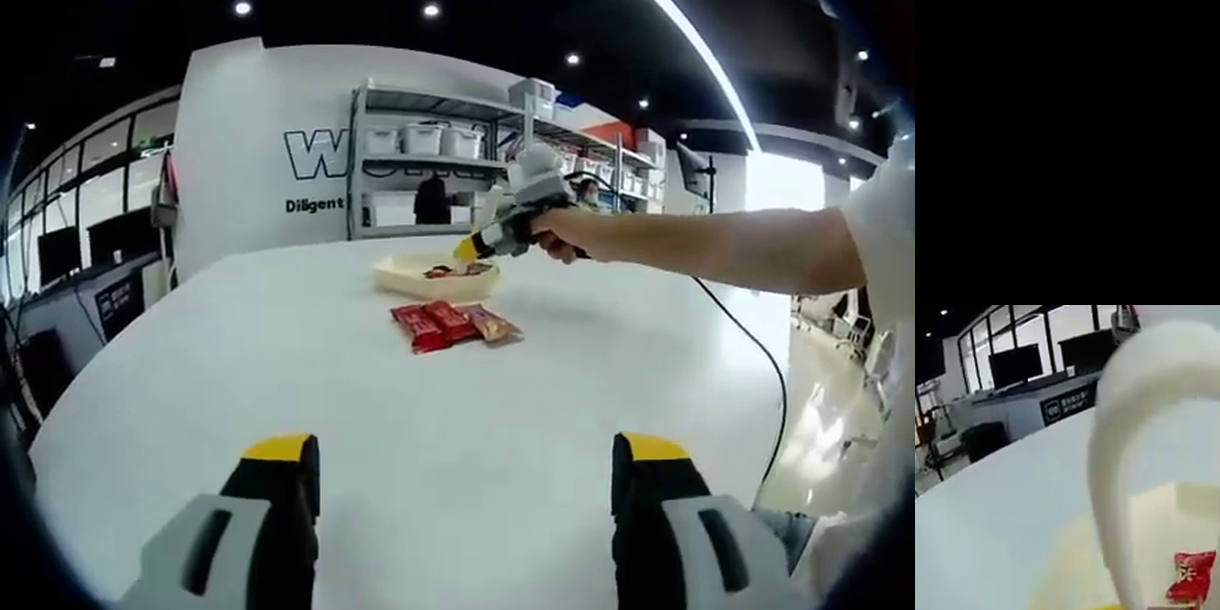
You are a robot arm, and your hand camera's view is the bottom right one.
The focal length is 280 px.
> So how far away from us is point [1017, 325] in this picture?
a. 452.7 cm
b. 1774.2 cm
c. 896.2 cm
a. 452.7 cm
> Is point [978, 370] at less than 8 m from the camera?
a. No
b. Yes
b. Yes
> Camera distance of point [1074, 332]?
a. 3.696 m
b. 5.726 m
a. 3.696 m
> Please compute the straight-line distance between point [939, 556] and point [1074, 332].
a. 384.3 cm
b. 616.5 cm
a. 384.3 cm
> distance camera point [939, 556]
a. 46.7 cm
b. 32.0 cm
b. 32.0 cm
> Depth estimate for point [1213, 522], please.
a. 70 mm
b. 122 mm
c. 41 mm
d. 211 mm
d. 211 mm
